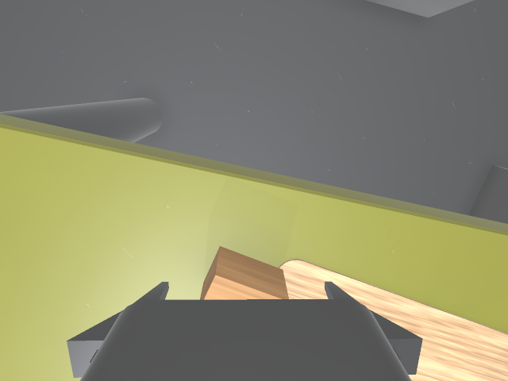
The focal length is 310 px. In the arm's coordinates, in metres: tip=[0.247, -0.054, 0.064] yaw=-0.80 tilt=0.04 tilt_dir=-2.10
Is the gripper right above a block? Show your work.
Block: at (242, 279)
Spot straight below the gripper: (246, 223)
Error right in the image ≈ -0.002 m
Error up in the image ≈ -0.023 m
Image right, in the arm's axes = (cos(yaw), sin(yaw)) = (cos(-0.80), sin(-0.80)) = (0.697, -0.717)
Image up, in the arm's axes = (-sin(yaw), cos(yaw)) = (0.717, 0.697)
Move = error right × image right + error up × image up = -0.002 × (0.697, -0.717) + (-0.023) × (0.717, 0.697) = (-0.018, -0.015) m
New position = tip + move = (0.247, -0.054) + (-0.018, -0.015) = (0.229, -0.069) m
Distance to move = √((-0.018)² + (-0.015)²) = 0.023 m
Lined up (within 0.02 m)? 0.023 ≥ 0.02, so no
